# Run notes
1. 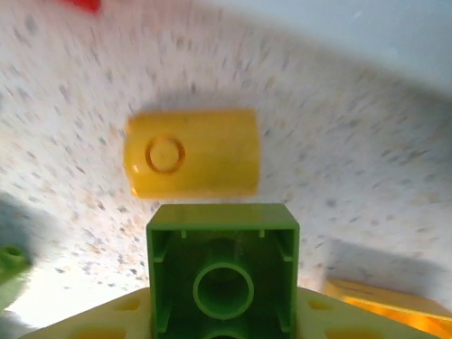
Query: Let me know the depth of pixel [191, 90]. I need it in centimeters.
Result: 14.7 centimeters
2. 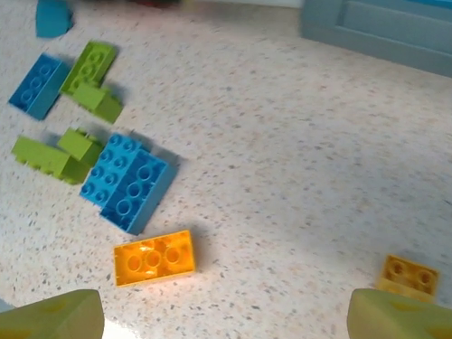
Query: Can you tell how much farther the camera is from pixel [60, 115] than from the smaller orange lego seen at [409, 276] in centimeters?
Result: 13.5 centimeters
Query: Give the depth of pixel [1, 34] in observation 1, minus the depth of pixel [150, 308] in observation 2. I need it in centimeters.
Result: -13.0 centimeters
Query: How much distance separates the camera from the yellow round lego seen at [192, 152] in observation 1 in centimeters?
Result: 11.9 centimeters
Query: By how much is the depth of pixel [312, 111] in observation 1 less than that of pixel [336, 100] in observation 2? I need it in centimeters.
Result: 14.2 centimeters
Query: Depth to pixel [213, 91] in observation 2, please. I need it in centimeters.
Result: 32.2 centimeters
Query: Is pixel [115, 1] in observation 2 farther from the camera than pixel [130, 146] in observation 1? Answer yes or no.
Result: Yes
